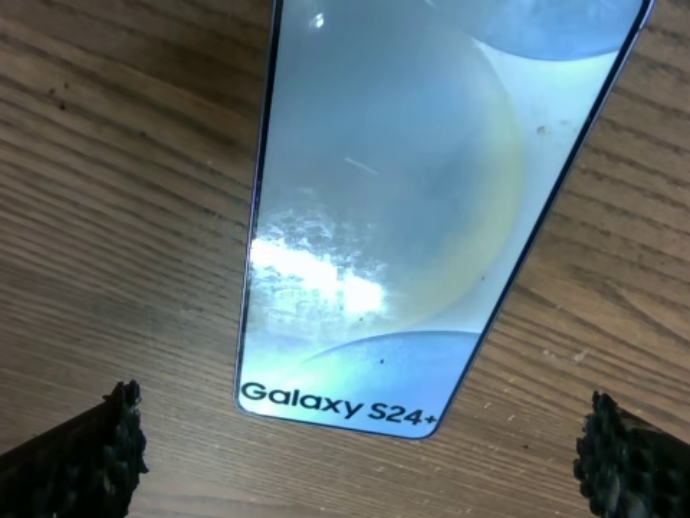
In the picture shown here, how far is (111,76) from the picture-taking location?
0.113 metres

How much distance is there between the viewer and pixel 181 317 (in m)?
0.156

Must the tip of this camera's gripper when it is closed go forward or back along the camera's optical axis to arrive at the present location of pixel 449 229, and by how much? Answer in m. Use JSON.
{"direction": "forward", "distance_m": 0.028}

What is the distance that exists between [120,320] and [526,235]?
0.130m

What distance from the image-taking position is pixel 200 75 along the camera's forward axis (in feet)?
0.368

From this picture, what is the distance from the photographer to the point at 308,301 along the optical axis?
0.457 ft

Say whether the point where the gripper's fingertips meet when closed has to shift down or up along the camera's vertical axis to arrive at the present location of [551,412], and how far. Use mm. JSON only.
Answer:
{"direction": "down", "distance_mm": 25}

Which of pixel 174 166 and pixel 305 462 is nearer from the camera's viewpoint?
pixel 174 166

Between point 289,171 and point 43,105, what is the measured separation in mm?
63

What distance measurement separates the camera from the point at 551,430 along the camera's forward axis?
7.18 inches

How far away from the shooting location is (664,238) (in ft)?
0.429

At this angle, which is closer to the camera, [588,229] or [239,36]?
[239,36]

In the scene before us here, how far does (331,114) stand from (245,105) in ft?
0.076

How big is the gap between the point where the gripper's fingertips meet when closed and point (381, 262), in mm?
48

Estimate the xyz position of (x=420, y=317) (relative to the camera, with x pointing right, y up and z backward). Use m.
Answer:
(0.023, -0.018, -0.140)

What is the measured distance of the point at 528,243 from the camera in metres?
0.124

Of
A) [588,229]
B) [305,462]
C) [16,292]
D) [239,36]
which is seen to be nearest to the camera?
[239,36]

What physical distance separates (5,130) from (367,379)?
124mm

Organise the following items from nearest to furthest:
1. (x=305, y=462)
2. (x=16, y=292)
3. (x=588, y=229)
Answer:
(x=588, y=229) → (x=16, y=292) → (x=305, y=462)

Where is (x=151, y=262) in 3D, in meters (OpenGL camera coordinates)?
(-0.058, -0.001, -0.144)

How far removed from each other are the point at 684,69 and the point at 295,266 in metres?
0.109

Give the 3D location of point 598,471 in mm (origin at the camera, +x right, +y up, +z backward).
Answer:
(50, -42, -88)

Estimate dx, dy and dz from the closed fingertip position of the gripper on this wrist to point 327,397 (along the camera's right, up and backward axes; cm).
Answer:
(-1.0, -1.4, -6.7)

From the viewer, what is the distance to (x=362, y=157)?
0.372ft

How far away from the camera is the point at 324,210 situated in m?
0.122

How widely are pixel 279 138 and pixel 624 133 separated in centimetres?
8.7

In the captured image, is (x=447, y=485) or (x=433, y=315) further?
(x=447, y=485)
